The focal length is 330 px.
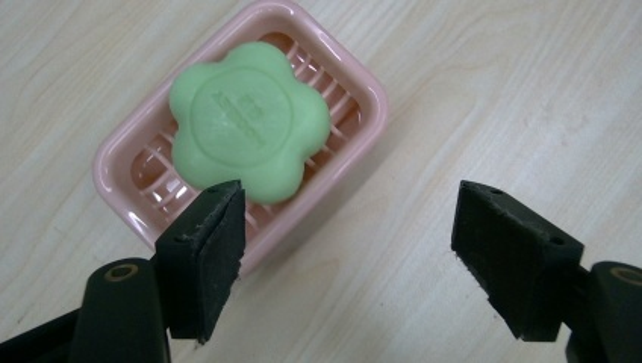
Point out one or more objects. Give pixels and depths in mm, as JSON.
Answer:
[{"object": "dish", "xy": [356, 152], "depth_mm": 143}, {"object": "soap", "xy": [247, 120], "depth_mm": 123}]

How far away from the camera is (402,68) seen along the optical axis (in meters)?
0.180

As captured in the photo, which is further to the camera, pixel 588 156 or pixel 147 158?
pixel 588 156

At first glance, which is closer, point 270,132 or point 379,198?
point 270,132

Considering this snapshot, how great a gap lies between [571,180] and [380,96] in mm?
120

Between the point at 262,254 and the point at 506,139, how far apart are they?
0.142 metres

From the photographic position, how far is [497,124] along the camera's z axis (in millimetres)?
178

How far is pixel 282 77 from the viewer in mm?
127

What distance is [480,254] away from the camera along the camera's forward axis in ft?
0.287

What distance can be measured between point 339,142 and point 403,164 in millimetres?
41

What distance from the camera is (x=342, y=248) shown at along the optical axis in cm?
17.2

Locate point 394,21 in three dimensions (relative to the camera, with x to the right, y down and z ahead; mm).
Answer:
(41, -89, 181)

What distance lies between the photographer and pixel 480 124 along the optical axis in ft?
0.585

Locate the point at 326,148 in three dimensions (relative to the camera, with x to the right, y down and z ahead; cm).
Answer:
(0.2, -1.6, 15.6)

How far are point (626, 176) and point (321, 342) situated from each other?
0.187 m

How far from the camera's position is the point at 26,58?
0.581ft

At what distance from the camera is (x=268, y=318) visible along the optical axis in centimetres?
16.9
